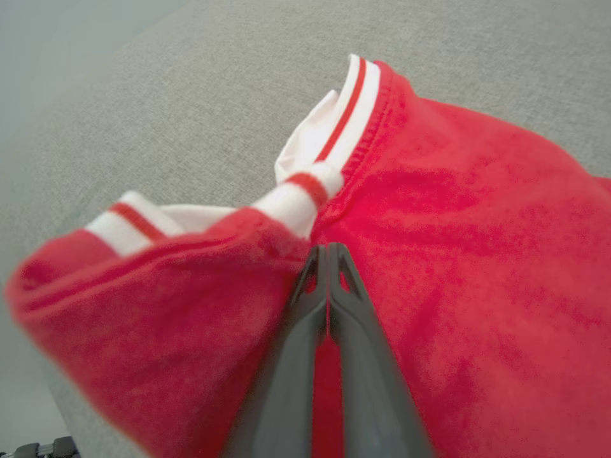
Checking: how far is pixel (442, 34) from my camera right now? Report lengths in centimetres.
21.6 centimetres or so.

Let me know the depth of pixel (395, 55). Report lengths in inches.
Pixel (395, 55) sits about 8.4 inches away.

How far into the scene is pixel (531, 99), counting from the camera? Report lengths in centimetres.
16.5 centimetres.

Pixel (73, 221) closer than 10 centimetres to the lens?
No.

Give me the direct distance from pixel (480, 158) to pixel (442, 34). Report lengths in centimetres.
Around 14.8 centimetres.

